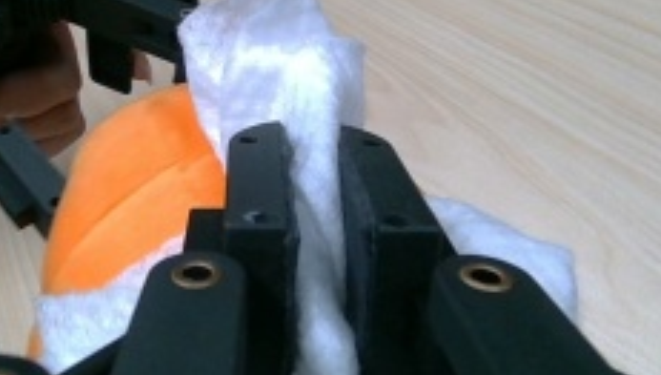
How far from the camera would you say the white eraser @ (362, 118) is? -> I can't spot any white eraser.
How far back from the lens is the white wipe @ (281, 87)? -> Estimated at 113 mm.
